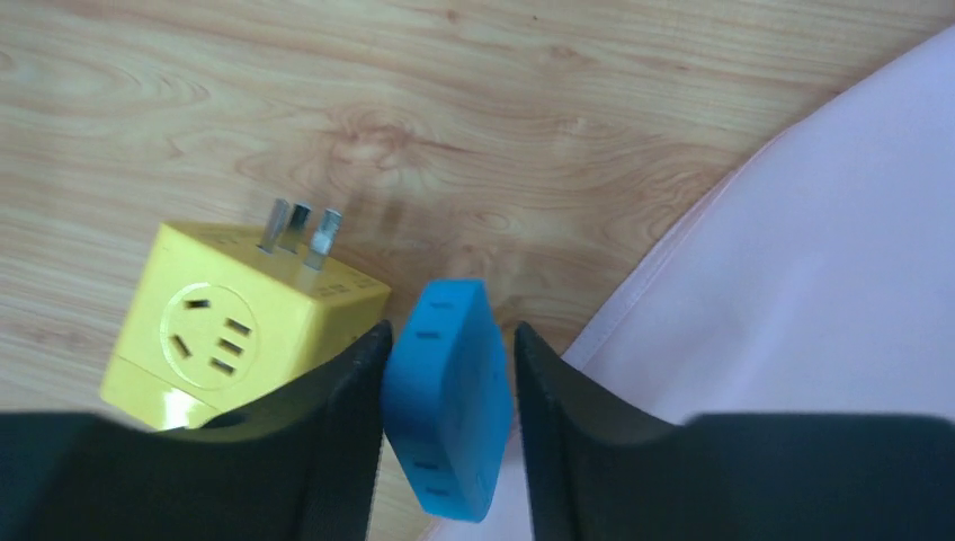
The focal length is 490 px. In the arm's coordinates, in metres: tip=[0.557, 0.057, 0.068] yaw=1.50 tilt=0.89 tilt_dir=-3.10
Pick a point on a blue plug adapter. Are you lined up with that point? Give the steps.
Blue plug adapter: pixel (446, 393)
Where the gripper would land if lowered vertically: (453, 331)
Error right in the image ≈ 0.006 m
Error up in the image ≈ -0.010 m
Image right, in the arm's axes = (cos(yaw), sin(yaw)) = (cos(1.50), sin(1.50)) = (0.071, 0.997)
Image up, in the arm's axes = (-sin(yaw), cos(yaw)) = (-0.997, 0.071)
Move = error right × image right + error up × image up = 0.006 × (0.071, 0.997) + (-0.010) × (-0.997, 0.071) = (0.010, 0.005) m
Target = tip + move = (0.557, 0.057) + (0.010, 0.005) = (0.567, 0.062) m
Distance to move = √(0.010² + 0.005²) = 0.011 m
Lined up (within 0.02 m)? 0.011 < 0.02, so yes
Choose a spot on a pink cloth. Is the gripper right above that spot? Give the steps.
Pink cloth: pixel (781, 312)
Where the gripper would land if lowered vertically: (453, 331)
Error right in the image ≈ 0.105 m
Error up in the image ≈ 0.005 m
Image right, in the arm's axes = (cos(yaw), sin(yaw)) = (cos(1.50), sin(1.50)) = (0.071, 0.997)
Image up, in the arm's axes = (-sin(yaw), cos(yaw)) = (-0.997, 0.071)
Move = error right × image right + error up × image up = 0.105 × (0.071, 0.997) + 0.005 × (-0.997, 0.071) = (0.002, 0.105) m
Target = tip + move = (0.557, 0.057) + (0.002, 0.105) = (0.559, 0.162) m
Distance to move = √(0.002² + 0.105²) = 0.105 m
Lined up (within 0.02 m)? 0.105 ≥ 0.02, so no
